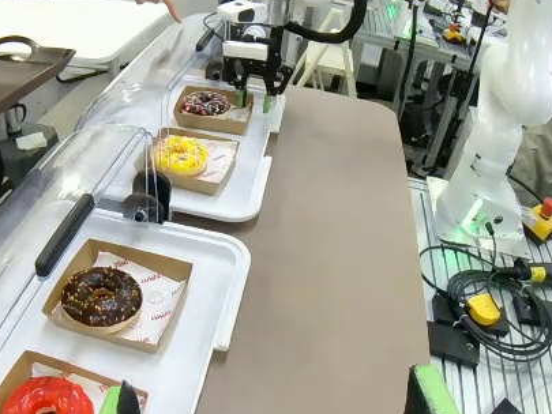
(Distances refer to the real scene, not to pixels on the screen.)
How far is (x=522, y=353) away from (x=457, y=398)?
157 mm

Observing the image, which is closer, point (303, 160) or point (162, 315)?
point (162, 315)

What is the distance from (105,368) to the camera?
0.478 m

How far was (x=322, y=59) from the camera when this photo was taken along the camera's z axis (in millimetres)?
1969

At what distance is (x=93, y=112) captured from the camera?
592 millimetres

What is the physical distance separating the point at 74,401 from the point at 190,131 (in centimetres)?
54.4

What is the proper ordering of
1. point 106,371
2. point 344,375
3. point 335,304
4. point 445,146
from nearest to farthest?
1. point 106,371
2. point 344,375
3. point 335,304
4. point 445,146

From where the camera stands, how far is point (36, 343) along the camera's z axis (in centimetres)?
48.3

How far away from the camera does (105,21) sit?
4.734 feet

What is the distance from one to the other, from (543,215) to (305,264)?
0.696 metres

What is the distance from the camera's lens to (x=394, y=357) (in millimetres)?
569

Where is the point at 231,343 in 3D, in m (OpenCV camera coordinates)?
(-0.050, 0.155, 0.545)

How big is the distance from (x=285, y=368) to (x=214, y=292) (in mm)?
129

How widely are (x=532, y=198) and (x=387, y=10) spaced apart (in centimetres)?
137.4

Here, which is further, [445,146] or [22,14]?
[445,146]

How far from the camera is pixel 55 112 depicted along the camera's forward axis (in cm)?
246.7

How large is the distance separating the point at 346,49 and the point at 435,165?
0.954 meters

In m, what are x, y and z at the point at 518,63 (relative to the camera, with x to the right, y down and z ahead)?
(0.450, -0.268, 0.815)

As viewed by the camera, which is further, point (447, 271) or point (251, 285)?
point (447, 271)

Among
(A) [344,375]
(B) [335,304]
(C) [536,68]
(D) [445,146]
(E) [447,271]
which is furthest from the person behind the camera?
(D) [445,146]

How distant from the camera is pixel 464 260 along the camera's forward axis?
0.968 m

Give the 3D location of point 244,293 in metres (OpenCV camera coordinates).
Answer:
(-0.039, 0.108, 0.610)

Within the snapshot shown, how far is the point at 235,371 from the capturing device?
519 mm
